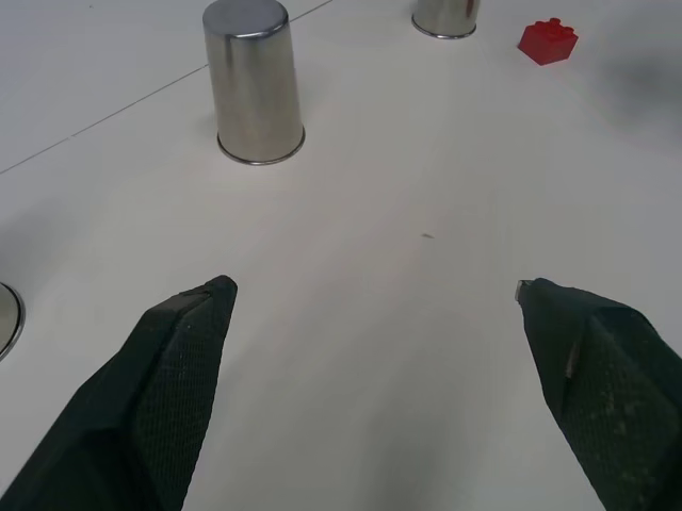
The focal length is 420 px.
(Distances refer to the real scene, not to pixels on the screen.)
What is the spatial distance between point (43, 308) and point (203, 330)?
17.8cm

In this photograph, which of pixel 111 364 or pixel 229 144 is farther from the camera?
pixel 229 144

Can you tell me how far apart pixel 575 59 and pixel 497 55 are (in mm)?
68

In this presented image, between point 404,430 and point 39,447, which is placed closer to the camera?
point 39,447

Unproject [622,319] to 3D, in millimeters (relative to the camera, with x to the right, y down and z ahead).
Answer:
(48, 11, 70)

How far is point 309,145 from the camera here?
0.932ft

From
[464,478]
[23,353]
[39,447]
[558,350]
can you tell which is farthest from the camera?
[23,353]

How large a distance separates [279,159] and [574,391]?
0.231 metres

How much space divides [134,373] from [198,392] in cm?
1.9

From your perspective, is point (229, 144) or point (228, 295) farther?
point (229, 144)

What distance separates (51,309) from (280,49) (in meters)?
0.179

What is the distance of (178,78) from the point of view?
0.318 metres

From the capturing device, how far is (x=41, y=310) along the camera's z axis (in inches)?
8.21

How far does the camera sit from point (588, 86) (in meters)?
0.333

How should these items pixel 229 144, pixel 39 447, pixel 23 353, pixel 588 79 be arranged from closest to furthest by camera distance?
pixel 39 447, pixel 23 353, pixel 229 144, pixel 588 79

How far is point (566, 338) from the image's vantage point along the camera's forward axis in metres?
0.078

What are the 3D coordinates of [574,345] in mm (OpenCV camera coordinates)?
(42, 16, 75)

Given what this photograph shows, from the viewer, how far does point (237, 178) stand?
0.871ft

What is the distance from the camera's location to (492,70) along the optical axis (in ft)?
1.119

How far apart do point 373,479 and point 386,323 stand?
7.0cm

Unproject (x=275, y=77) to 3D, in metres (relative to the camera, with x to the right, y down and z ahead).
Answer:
(-0.036, -0.100, 0.231)

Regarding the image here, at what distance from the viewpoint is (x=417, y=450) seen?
160 millimetres

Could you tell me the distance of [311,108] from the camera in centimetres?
30.6
